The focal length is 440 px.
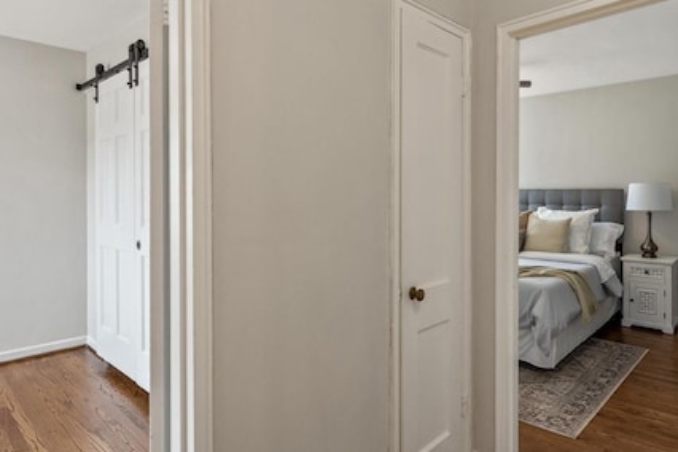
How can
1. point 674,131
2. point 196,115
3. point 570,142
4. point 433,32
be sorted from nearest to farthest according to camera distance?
1. point 196,115
2. point 433,32
3. point 674,131
4. point 570,142

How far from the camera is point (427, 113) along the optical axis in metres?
1.86

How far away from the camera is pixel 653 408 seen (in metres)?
2.68

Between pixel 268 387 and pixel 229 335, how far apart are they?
8.9 inches

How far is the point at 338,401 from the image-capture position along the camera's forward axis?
62.4 inches

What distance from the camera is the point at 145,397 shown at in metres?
3.10

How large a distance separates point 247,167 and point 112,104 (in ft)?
8.97

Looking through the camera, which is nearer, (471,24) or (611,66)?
(471,24)

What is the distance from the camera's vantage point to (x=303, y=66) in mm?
1410

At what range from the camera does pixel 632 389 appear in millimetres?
2957

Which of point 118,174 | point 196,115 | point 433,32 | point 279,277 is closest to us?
point 196,115

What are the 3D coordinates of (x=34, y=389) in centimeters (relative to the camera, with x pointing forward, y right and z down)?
(325, -209, 111)

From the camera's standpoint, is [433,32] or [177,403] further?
[433,32]

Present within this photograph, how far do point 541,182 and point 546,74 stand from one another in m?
1.49

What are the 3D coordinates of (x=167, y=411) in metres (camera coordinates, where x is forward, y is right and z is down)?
(1.31, -0.48, 0.52)

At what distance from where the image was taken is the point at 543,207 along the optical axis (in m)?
5.11

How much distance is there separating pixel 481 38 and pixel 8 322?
13.5 ft

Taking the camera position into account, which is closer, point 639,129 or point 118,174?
point 118,174

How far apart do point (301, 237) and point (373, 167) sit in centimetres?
42

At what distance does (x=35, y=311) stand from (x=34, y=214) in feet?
2.64

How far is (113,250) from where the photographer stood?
353 centimetres

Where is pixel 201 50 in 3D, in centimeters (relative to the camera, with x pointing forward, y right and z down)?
(116, -36, -47)

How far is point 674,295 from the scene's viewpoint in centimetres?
417
